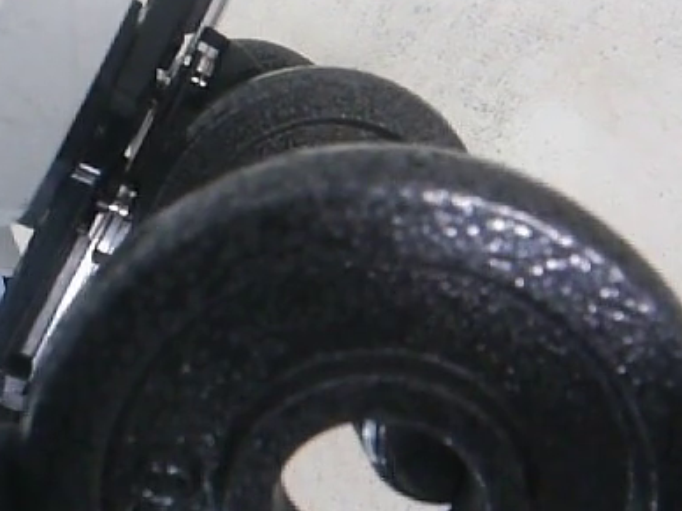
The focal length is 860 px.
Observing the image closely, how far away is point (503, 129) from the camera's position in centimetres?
31.6

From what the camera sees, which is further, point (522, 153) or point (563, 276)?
point (522, 153)

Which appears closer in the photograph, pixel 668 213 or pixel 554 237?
pixel 554 237

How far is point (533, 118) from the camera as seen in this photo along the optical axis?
1.004 feet

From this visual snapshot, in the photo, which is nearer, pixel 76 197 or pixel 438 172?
pixel 438 172

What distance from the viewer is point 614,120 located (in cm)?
27.8

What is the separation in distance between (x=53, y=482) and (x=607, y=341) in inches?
2.80

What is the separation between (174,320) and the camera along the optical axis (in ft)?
0.350

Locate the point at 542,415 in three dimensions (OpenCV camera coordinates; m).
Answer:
(0.026, 0.020, 0.110)

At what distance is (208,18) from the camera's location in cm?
22.4

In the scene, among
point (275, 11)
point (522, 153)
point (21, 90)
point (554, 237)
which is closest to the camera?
point (554, 237)

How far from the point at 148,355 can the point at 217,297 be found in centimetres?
1.1

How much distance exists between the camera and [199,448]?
11.1cm

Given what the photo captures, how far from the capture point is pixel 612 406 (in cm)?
10.9

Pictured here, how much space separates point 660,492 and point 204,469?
5.9 cm

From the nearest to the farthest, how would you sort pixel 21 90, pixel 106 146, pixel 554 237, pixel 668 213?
pixel 554 237, pixel 21 90, pixel 106 146, pixel 668 213

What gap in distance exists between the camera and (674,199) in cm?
25.6

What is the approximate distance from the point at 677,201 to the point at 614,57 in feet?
0.192

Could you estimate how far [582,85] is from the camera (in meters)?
0.292

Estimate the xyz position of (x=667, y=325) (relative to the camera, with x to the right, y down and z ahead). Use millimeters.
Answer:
(40, 9, 106)

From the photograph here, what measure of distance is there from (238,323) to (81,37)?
0.265 feet

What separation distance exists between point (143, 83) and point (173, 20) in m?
0.018

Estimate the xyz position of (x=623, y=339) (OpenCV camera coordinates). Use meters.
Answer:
(0.035, 0.010, 0.106)
